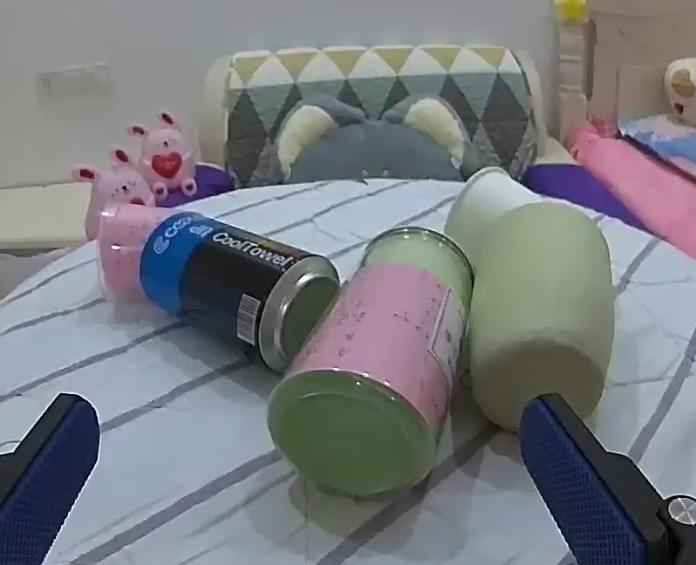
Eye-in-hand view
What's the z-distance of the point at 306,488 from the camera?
It's 212 mm away.

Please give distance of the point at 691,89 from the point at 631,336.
About 991 mm, straight-line.

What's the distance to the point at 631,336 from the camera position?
It's about 288 mm away.

